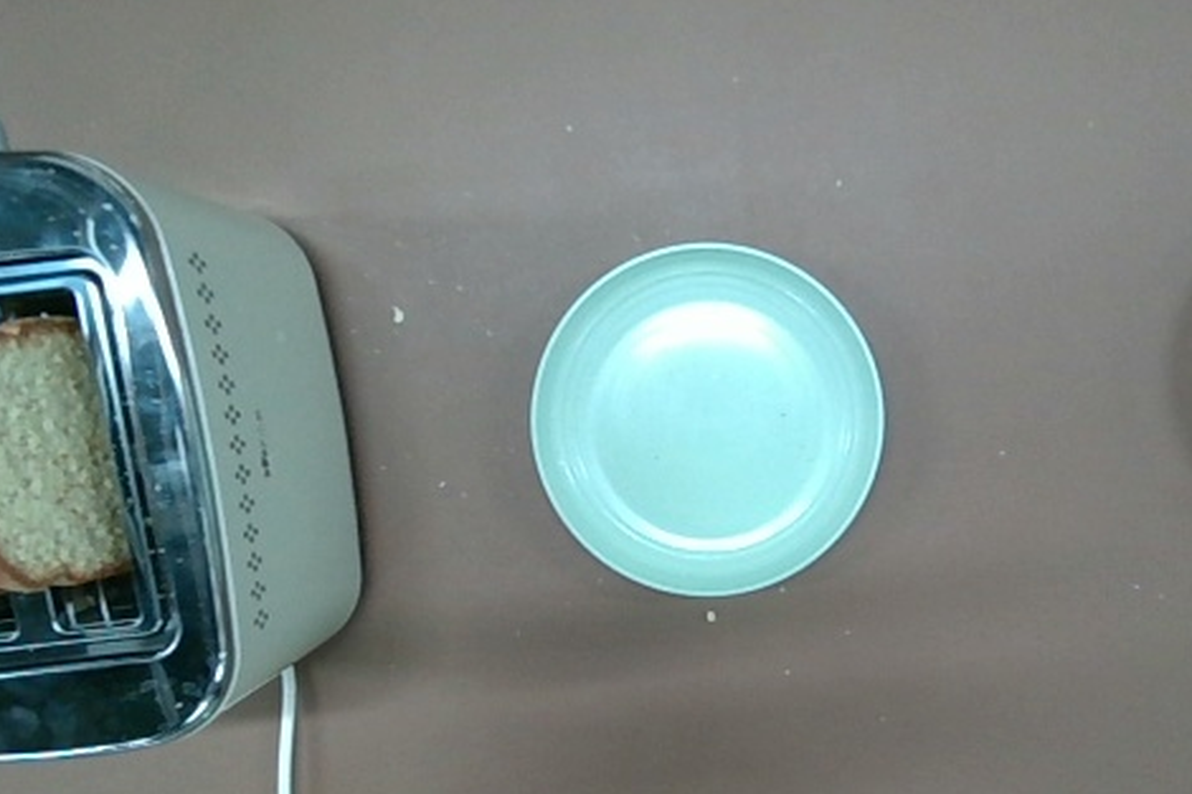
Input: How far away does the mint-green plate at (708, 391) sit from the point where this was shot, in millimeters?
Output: 570 mm
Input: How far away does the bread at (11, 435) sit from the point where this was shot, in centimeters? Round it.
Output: 37 cm
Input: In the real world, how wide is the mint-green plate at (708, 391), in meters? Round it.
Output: 0.20 m
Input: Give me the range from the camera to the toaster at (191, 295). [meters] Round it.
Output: 0.41 m
